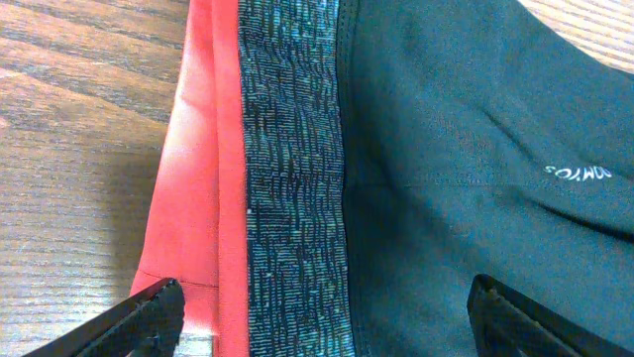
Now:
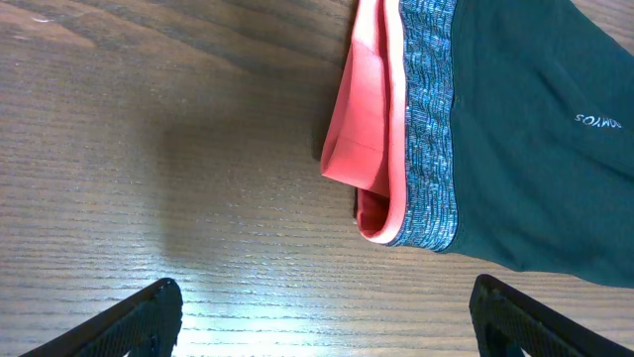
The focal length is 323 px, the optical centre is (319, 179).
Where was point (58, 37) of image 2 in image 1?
out of view
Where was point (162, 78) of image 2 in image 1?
[109, 166]
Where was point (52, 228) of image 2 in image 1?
out of view
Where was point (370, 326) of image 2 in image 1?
out of view
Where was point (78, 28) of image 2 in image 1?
out of view
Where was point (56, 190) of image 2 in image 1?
out of view
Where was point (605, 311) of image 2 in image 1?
out of view
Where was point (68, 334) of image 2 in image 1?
on the gripper
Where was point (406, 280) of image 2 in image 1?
out of view
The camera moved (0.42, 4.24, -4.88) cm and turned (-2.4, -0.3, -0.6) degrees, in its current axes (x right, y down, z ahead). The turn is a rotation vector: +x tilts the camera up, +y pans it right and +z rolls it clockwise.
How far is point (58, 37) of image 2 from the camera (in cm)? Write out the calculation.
In image 1: out of view, so can't triangulate
Estimated depth ≈ 15.8 cm
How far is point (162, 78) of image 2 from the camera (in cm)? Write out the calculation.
In image 1: (109, 166)
Lens distortion: small
Without the rotation = (109, 166) rotated by (2.4, 0.3, 0.6) degrees = (111, 150)
Parallax in y = 150 − 78 = 72 px
Pixels from centre = 150 − 179 = -29 px
Depth = (focal length × move down − pixels from centre × move ahead) / parallax = (323 × 4.24 − (-29) × (-4.88)) / 72 = (1369.52 − 141.52) / 72 = 1228 / 72 = 17.1 cm
